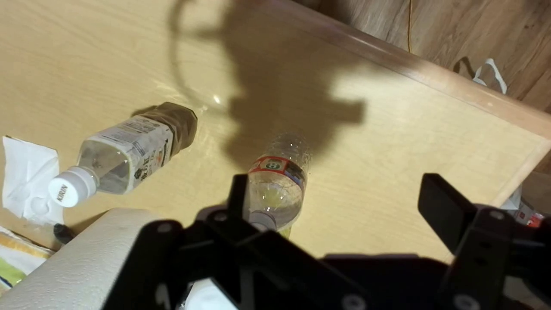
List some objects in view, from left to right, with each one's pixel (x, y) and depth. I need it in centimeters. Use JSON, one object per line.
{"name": "white paper napkin", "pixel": [30, 167], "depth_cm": 55.2}
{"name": "small black object", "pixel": [62, 233], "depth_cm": 59.2}
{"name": "paper towel roll", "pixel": [81, 275], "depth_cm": 39.6}
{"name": "clear plastic bottle", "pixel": [116, 159], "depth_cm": 31.0}
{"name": "clear plastic bottle", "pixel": [277, 178], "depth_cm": 30.7}

